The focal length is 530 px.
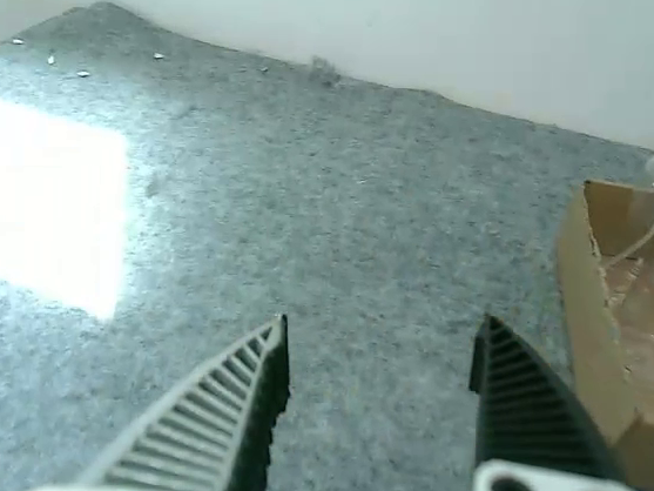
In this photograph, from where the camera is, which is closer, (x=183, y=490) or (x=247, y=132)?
(x=183, y=490)

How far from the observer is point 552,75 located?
47.8 cm

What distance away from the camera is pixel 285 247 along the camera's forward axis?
32.0 cm

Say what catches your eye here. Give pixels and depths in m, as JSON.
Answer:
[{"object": "white wall", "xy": [438, 17], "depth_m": 0.472}]

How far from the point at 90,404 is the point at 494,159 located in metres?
0.321

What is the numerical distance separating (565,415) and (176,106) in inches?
15.30

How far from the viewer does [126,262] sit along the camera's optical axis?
30.8cm

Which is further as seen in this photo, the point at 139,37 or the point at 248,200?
the point at 139,37

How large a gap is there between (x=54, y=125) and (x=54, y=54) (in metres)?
0.103

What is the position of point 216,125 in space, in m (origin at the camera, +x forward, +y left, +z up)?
(0.403, 0.083, 0.091)

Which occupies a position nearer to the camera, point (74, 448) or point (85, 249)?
point (74, 448)

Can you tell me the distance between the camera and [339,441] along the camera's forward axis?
0.783ft

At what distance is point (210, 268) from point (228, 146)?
0.387ft

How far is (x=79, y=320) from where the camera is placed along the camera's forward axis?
0.279 m

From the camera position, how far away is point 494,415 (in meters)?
0.095

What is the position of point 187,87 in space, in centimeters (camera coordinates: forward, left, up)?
(43.7, 11.4, 12.8)

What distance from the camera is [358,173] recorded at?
1.240 feet

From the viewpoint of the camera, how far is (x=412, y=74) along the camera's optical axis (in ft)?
1.660
